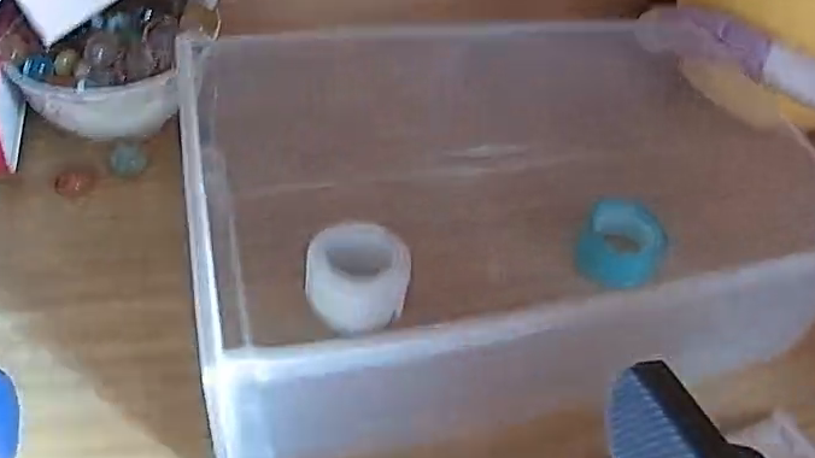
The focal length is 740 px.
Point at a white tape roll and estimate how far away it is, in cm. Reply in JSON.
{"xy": [358, 260], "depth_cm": 28.7}
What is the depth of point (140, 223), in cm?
32.7
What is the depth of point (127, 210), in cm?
33.2
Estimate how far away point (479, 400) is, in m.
0.23
